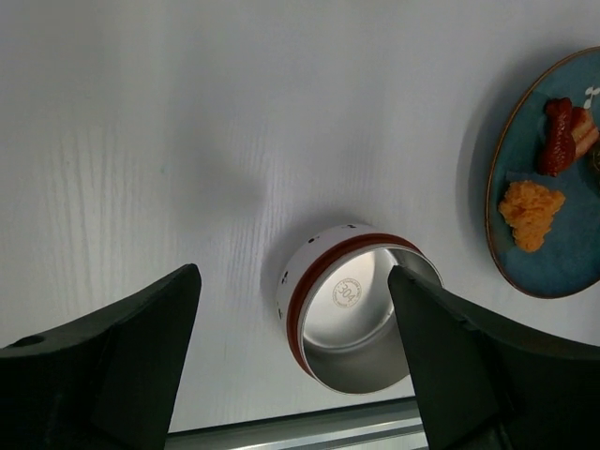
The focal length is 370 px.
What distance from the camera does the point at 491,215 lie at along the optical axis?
29.1 cm

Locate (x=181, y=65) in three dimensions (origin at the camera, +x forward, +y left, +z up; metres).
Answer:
(0.215, 0.071, 0.097)

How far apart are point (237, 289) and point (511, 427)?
0.692 ft

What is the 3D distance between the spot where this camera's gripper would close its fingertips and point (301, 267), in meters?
0.09

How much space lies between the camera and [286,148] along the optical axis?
248 mm

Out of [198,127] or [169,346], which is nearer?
[169,346]

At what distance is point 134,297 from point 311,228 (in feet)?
0.57

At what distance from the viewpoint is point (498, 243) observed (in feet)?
0.99

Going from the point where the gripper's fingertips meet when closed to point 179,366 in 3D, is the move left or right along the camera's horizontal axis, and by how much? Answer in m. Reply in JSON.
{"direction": "left", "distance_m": 0.040}

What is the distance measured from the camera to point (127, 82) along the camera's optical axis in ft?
0.69

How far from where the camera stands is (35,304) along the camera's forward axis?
221 mm

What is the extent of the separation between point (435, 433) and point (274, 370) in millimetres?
200

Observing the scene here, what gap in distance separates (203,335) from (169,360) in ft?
0.50

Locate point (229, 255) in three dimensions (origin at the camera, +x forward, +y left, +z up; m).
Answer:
(0.253, 0.050, -0.019)

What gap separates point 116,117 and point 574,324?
48.4cm

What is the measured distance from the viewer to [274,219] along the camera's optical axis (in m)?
0.26

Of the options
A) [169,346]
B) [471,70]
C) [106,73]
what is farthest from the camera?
[471,70]

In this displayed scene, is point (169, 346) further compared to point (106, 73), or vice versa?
point (106, 73)

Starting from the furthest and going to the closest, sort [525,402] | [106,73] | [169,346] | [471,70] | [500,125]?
[500,125], [471,70], [106,73], [169,346], [525,402]

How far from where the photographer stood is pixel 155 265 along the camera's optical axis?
23.9 cm

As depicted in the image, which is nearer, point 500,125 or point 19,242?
point 19,242

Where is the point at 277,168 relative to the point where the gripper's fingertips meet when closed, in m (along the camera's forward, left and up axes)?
(0.100, 0.015, 0.060)

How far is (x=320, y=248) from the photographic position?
0.789 feet

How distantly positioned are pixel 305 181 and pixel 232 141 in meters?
0.06

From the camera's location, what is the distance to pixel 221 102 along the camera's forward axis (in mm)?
228

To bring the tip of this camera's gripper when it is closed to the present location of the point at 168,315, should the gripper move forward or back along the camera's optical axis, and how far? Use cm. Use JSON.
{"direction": "back", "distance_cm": 3.4}

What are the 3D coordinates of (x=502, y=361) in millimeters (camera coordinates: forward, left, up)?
(71, -39, -26)
